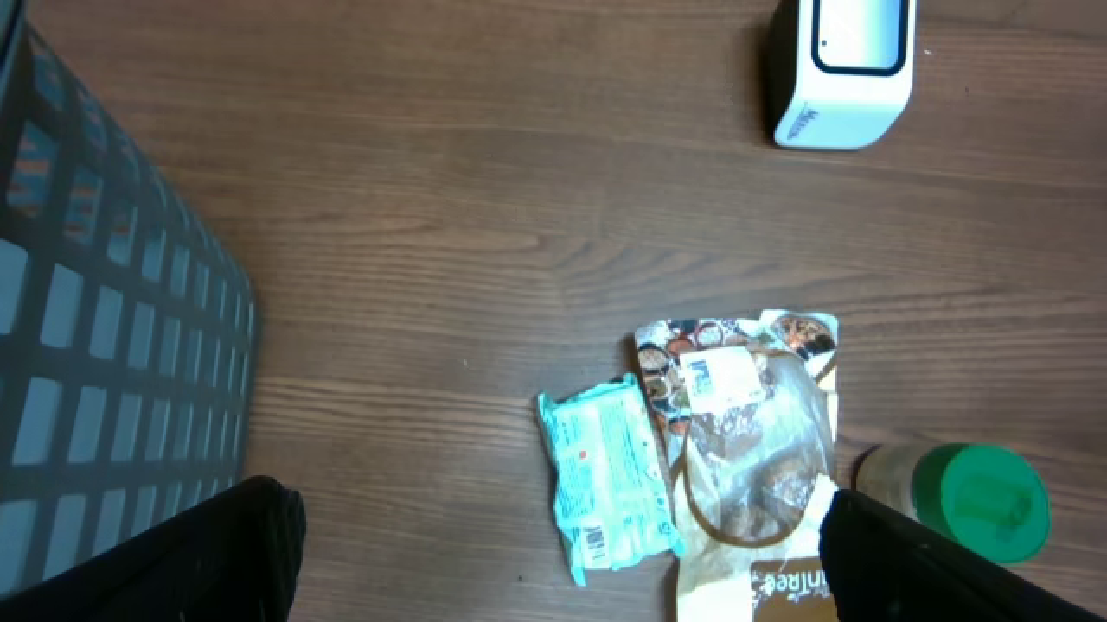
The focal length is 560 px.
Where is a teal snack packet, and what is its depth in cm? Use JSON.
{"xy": [613, 515], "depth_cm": 36.0}
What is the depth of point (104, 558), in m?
0.065
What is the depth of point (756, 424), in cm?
37.1
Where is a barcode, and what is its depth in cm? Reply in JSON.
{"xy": [701, 377], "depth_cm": 37.3}
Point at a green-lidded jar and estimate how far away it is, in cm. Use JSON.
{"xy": [966, 489], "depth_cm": 31.9}
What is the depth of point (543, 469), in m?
0.384
